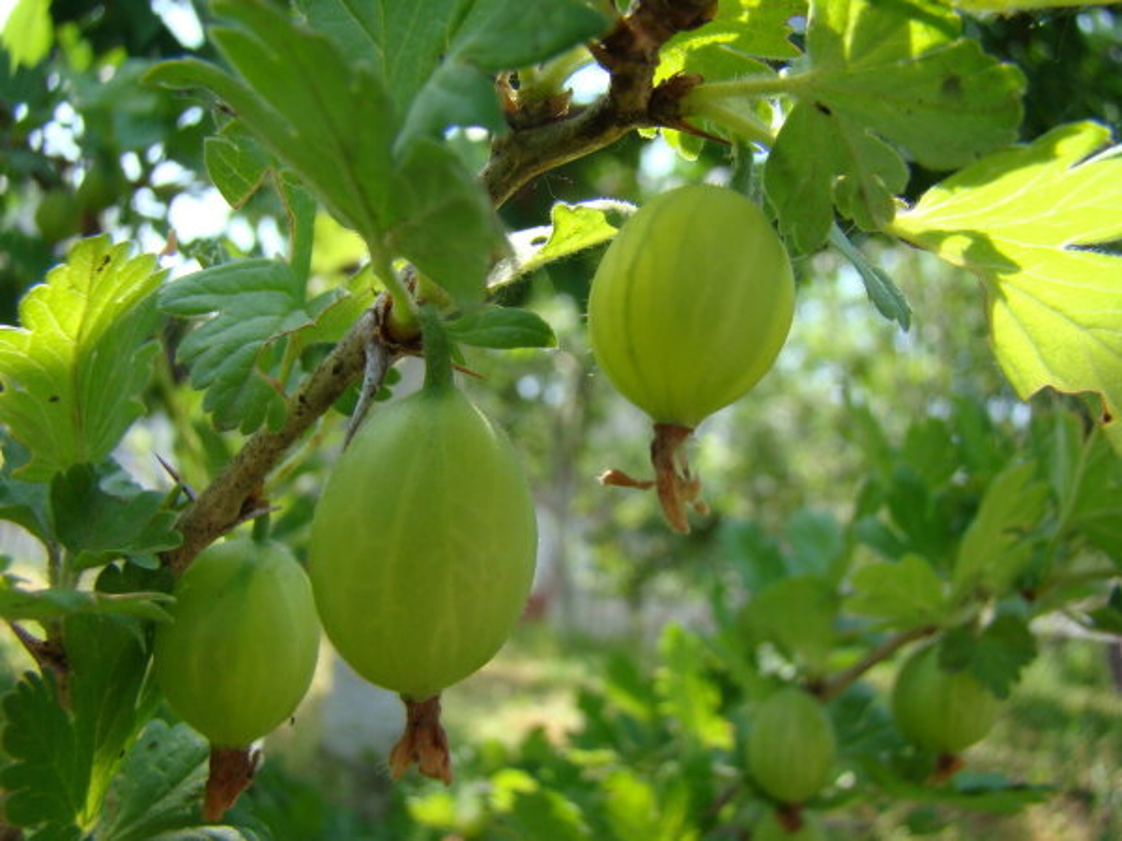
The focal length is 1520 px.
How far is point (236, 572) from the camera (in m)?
0.129
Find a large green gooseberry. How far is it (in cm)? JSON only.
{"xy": [421, 542], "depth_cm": 10.9}
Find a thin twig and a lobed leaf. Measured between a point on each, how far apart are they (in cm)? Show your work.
Thin twig: at (270, 447), depth ~ 12.8 cm
Lobed leaf: at (240, 333), depth ~ 13.0 cm
Difference in the image plane ~ 1.0 cm
Depth difference = 13.0 - 12.8 = 0.2 cm
Distance = sqrt(difference in the image plane**2 + depth difference**2) = sqrt(1.0**2 + 0.2**2) = 1.0 cm
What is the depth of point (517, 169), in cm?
12.1
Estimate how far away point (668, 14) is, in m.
0.113
